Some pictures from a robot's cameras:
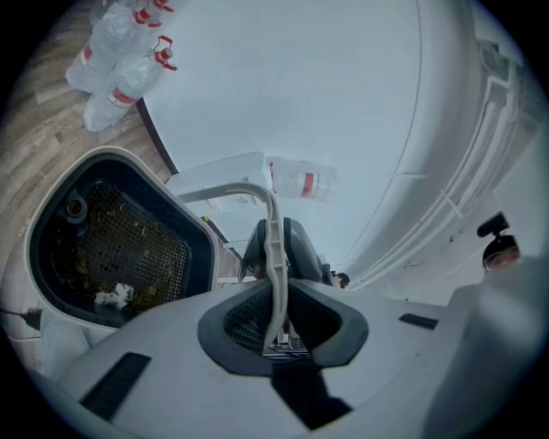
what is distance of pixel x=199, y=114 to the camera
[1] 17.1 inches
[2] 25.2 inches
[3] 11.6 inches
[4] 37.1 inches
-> [2]
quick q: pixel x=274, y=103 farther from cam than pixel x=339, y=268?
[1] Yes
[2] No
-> [2]
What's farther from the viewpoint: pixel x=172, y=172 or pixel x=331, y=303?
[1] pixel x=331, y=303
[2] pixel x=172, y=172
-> [2]
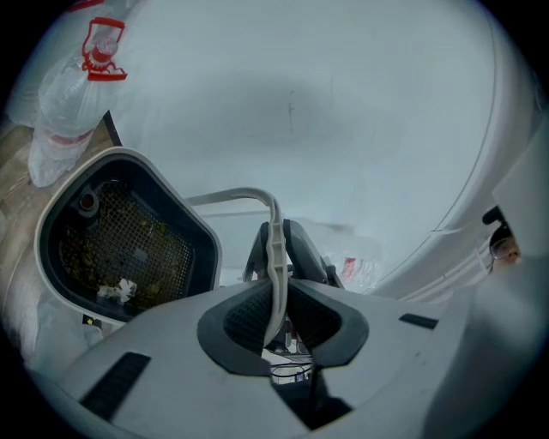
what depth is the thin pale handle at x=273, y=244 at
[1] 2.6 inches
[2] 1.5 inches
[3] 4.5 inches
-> [3]
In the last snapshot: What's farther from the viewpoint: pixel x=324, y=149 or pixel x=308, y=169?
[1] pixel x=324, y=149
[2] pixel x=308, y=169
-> [2]
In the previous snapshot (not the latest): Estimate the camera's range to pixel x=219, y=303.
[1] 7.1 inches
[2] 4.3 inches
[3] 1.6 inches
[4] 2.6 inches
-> [4]
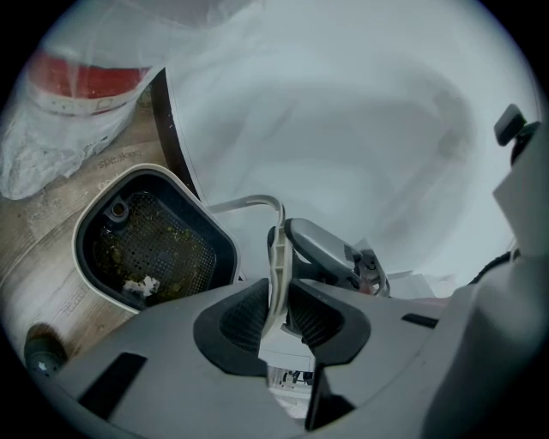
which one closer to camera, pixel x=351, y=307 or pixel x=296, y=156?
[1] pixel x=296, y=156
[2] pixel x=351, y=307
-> [2]
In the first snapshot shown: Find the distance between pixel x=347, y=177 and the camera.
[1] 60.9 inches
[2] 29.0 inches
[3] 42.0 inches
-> [3]
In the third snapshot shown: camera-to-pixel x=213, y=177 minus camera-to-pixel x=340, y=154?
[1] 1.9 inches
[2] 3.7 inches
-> [2]
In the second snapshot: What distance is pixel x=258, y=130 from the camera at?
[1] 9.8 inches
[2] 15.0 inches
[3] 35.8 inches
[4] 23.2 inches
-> [2]
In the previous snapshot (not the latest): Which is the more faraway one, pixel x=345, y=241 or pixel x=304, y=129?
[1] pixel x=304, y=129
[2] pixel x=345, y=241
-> [2]
